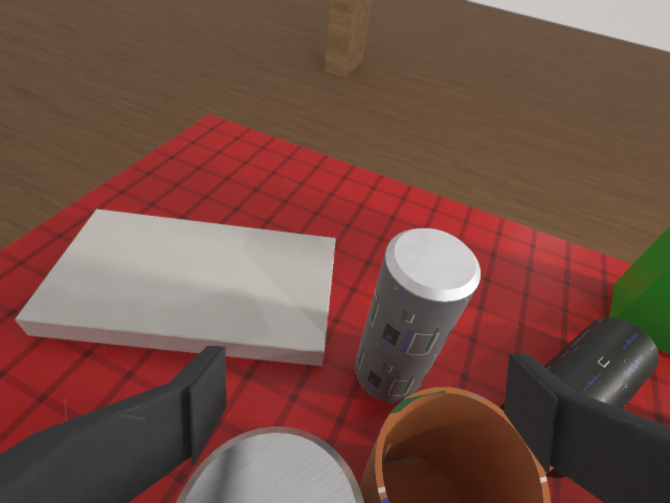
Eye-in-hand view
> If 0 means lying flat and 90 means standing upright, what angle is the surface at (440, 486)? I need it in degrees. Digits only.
0
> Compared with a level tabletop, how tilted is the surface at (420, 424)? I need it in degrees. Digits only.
88
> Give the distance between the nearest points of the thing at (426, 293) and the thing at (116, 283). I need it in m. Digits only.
0.025
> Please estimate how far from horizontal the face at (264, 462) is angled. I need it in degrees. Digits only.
0
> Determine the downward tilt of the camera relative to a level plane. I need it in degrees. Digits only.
47
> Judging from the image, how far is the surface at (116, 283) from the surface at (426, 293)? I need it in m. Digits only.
0.247
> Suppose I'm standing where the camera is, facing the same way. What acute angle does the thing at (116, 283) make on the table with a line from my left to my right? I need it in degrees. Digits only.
4
